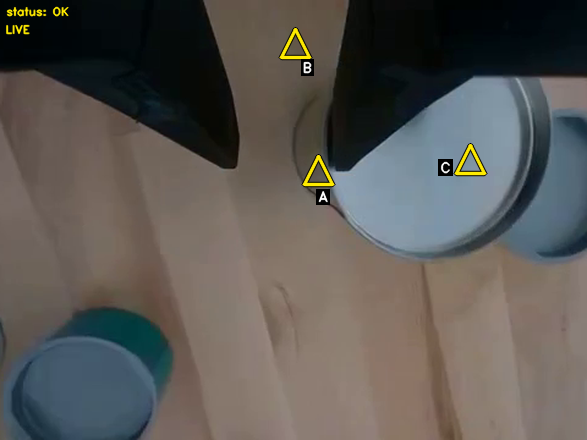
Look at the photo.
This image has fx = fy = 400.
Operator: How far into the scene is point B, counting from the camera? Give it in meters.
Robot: 0.192
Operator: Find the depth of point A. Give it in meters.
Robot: 0.204
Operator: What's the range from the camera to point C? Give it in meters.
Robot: 0.106
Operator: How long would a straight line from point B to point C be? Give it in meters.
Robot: 0.120
